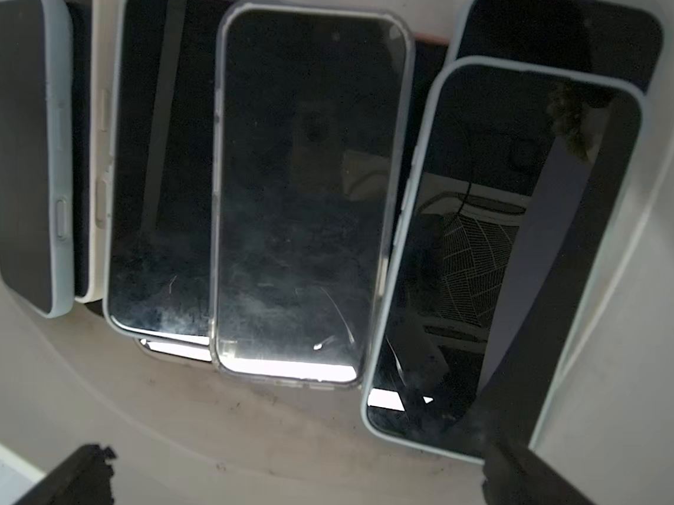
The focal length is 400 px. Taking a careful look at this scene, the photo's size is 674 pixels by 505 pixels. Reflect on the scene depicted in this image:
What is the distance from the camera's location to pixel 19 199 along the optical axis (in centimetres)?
19.8

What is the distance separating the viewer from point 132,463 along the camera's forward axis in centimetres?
18.9

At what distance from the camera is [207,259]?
0.184 m

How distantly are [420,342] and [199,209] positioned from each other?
0.374ft

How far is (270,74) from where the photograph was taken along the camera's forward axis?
158mm

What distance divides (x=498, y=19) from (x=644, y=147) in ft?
0.237

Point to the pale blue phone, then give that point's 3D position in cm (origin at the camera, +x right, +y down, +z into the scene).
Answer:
[502,260], at (6.7, 0.2, 17.2)

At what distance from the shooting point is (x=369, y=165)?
0.544ft

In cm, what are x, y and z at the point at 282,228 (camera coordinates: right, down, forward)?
(-2.5, -1.0, 17.3)

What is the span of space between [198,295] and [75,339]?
0.325 feet

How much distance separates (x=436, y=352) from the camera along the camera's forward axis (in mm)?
179

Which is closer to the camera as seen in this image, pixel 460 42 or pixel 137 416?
pixel 460 42

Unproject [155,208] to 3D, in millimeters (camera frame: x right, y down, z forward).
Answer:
(-86, -20, 180)

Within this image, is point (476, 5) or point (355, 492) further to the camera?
point (355, 492)

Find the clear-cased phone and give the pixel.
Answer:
(311, 191)

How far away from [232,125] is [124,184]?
61mm

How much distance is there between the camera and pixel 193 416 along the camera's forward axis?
223 millimetres

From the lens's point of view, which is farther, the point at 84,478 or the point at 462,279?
the point at 462,279

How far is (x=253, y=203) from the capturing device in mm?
171
